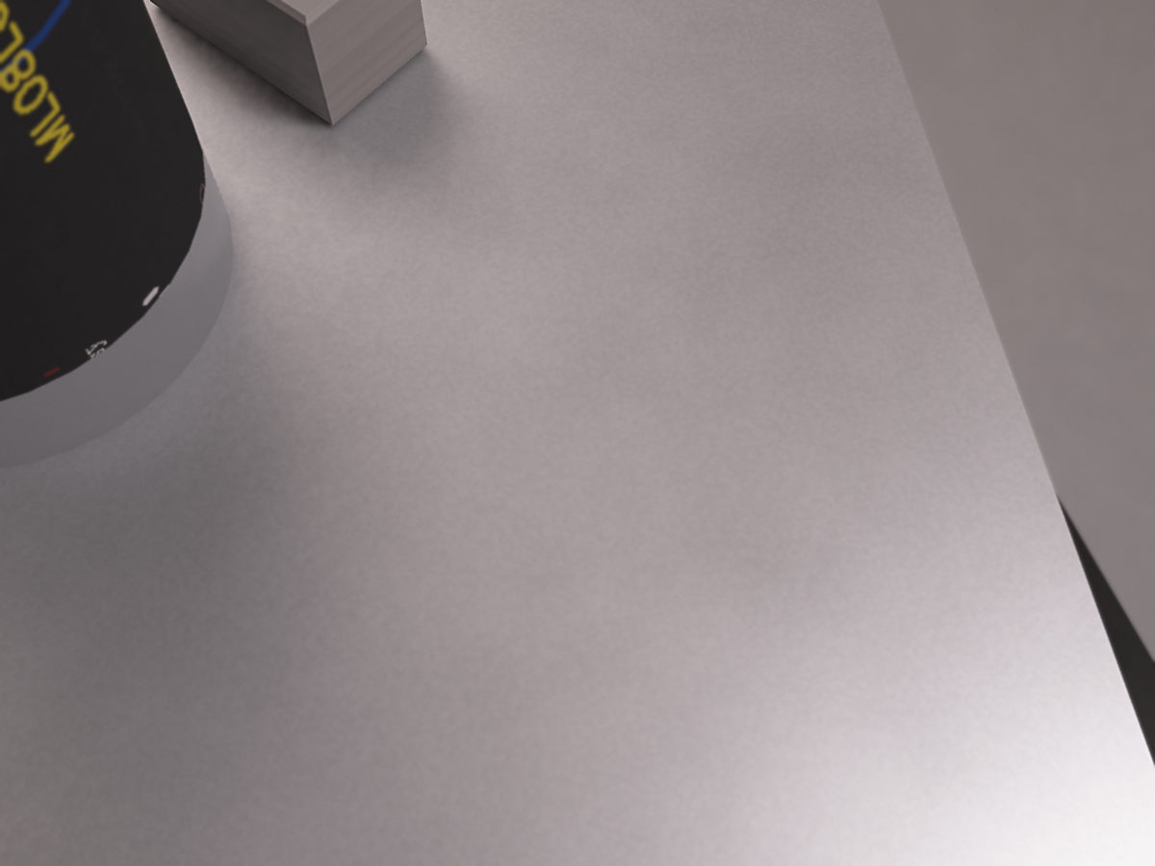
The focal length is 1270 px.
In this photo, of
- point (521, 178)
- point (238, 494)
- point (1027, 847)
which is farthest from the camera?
point (521, 178)

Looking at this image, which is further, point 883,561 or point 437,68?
point 437,68

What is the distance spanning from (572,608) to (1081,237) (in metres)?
1.40

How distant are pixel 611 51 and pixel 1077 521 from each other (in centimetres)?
117.4

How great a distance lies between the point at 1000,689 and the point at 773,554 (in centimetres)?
3.0

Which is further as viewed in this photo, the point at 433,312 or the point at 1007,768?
the point at 433,312

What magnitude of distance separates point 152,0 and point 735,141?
94 mm

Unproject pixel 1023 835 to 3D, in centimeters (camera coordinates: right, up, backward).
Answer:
(4.9, -4.5, -14.0)

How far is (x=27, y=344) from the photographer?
0.473ft

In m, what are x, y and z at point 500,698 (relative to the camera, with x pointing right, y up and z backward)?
(-0.009, -0.031, -0.148)

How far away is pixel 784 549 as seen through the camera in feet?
0.51

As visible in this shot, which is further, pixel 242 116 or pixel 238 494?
pixel 242 116

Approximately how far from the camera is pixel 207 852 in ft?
0.46

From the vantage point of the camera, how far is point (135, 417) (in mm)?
166

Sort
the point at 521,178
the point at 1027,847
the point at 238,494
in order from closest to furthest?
the point at 1027,847 < the point at 238,494 < the point at 521,178

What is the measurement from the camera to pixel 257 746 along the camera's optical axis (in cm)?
14.6

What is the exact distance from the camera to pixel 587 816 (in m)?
0.14

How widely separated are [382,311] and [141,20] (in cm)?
4.9

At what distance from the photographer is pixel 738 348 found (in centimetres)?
17.0

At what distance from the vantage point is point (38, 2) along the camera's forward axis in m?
0.12

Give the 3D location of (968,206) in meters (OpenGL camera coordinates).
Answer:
(0.443, 0.257, -1.434)

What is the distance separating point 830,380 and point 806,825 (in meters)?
0.06

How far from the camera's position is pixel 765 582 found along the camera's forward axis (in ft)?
0.51
